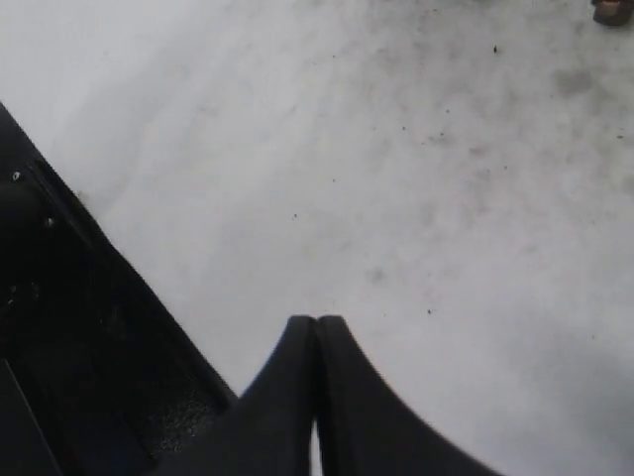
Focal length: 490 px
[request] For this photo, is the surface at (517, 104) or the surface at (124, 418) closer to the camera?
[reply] The surface at (517, 104) is closer to the camera.
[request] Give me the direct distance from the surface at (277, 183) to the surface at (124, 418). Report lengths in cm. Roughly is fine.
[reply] Estimated: 21 cm.
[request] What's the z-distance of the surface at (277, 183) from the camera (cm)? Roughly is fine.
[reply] It's 31 cm away.
